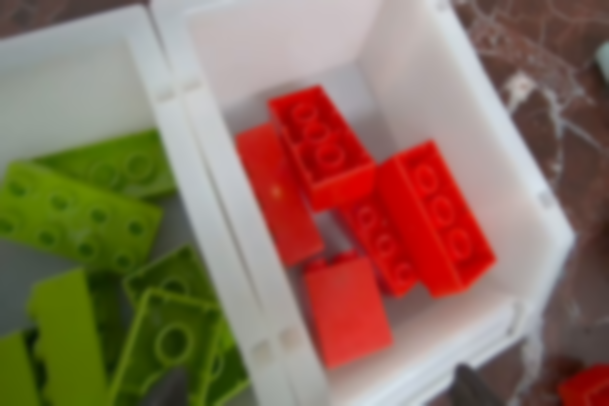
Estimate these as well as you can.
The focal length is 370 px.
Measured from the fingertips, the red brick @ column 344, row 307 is 7 centimeters away.
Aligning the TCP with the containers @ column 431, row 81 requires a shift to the right.
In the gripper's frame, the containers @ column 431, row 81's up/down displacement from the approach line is 5 centimeters up.
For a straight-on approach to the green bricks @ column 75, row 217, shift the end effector 11 centimeters left and 0 centimeters up.
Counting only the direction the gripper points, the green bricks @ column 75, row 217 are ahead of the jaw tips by 8 centimeters.
